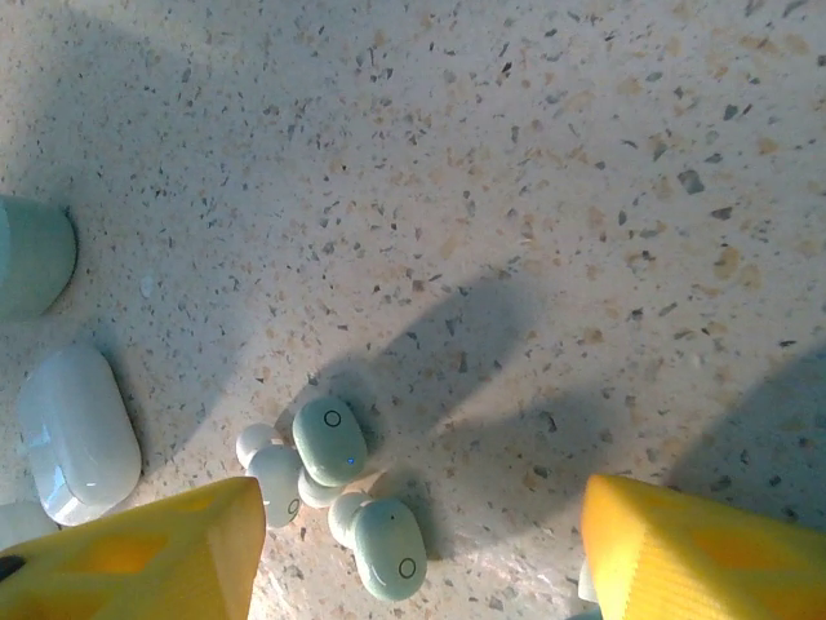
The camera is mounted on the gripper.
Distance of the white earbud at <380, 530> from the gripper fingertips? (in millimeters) 22 mm
